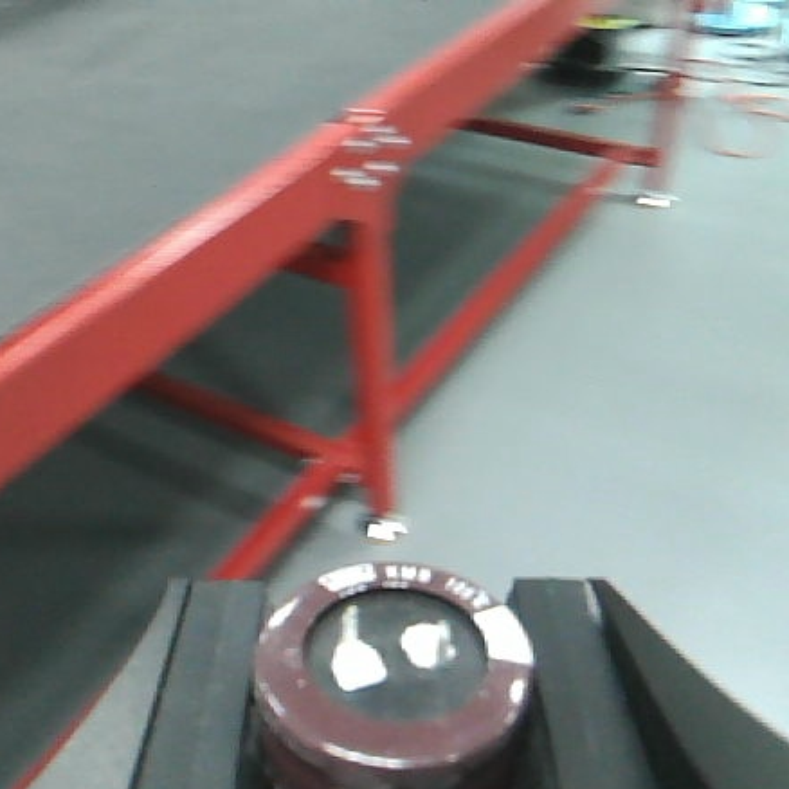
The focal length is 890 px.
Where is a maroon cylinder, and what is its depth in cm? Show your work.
Position in the image: (393, 667)
Endpoints: (260, 713), (521, 713)
Size in pixels = 521 - 260 = 261 px
True size ≈ 2.8 cm
Distance = focal length · true size / size in pixels = 890 · 2.8 / 261 = 9.5 cm
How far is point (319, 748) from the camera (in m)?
0.092
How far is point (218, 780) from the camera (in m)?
0.089
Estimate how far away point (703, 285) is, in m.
2.071
